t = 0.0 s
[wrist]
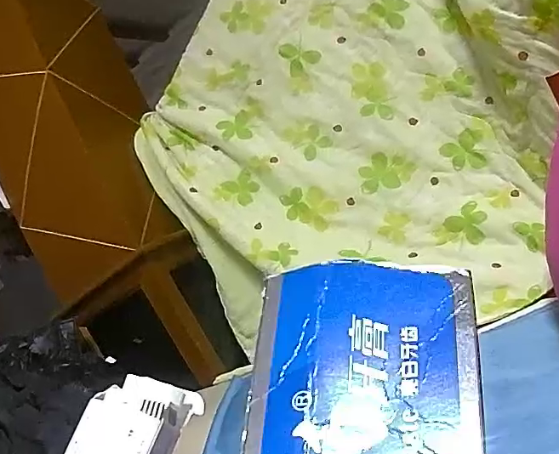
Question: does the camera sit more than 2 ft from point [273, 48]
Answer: yep

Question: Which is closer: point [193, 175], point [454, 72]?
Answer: point [454, 72]

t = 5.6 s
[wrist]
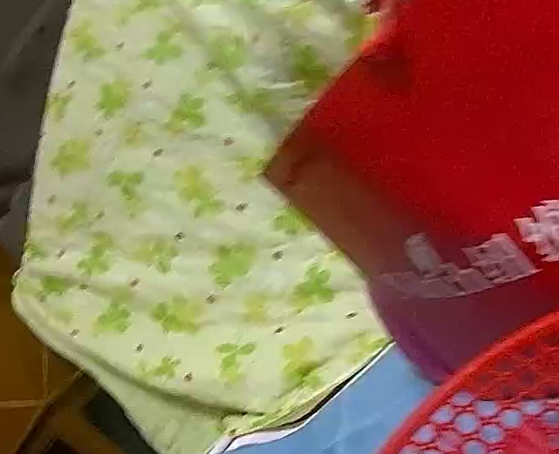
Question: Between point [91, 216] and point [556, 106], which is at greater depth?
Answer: point [91, 216]

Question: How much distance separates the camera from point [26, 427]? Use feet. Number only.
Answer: 4.1

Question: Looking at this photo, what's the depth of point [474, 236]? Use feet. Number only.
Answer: 1.0

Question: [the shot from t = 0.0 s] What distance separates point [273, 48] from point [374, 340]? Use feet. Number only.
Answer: 4.1

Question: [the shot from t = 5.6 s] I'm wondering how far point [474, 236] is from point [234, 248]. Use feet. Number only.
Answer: 3.2

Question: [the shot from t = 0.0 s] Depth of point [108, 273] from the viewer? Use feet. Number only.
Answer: 4.3

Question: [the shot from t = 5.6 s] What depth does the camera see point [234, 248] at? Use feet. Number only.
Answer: 4.1

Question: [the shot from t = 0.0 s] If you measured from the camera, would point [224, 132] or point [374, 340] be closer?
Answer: point [374, 340]

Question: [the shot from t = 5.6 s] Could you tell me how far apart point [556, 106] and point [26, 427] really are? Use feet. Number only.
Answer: 4.8

